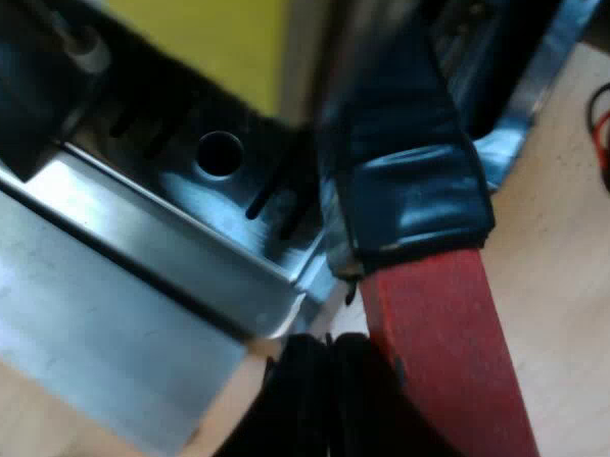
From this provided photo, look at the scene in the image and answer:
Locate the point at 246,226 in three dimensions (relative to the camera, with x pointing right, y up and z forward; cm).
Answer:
(-2.3, 0.1, 24.3)

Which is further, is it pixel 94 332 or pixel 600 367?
pixel 600 367

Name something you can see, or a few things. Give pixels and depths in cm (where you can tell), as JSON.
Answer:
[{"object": "pale wooden table", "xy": [568, 252], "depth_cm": 31.7}, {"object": "handle", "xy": [408, 176]}]

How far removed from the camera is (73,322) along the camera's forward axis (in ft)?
0.761

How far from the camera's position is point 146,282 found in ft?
0.792

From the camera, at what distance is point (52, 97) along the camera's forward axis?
0.229 meters

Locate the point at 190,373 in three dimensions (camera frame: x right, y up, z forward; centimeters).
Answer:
(-4.3, -5.5, 23.2)

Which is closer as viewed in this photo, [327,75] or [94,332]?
[327,75]

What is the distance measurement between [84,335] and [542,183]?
235 mm

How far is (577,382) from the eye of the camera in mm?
301

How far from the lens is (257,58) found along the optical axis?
0.205ft

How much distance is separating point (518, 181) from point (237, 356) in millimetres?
179

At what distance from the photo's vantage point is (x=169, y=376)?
231 millimetres

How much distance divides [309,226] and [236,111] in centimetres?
5.6

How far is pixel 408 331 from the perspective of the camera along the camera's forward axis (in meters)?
0.097

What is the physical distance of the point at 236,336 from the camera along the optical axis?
0.241m

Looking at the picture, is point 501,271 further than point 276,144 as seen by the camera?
Yes

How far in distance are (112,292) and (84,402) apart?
0.041 meters
